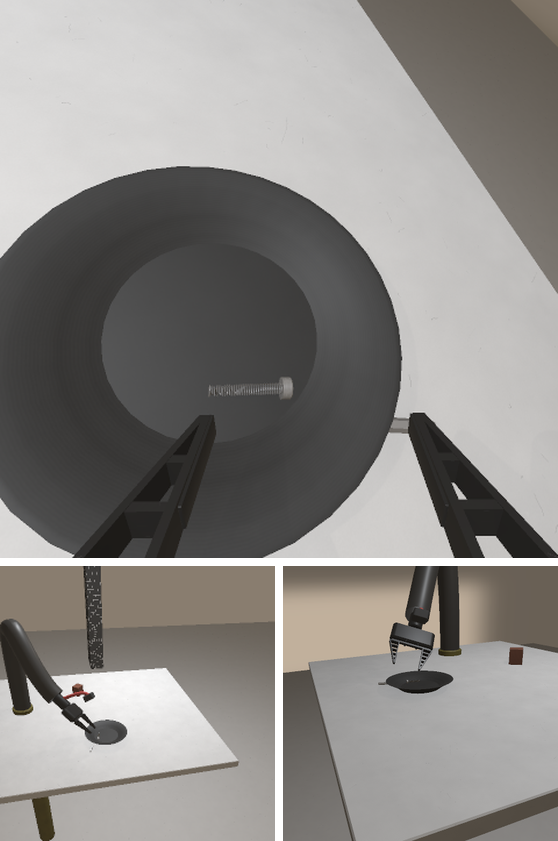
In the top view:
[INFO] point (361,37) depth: 359 mm
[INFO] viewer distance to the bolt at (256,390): 148 mm
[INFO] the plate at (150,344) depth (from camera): 154 mm
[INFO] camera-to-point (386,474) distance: 153 mm
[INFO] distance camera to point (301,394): 158 mm
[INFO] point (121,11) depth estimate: 272 mm
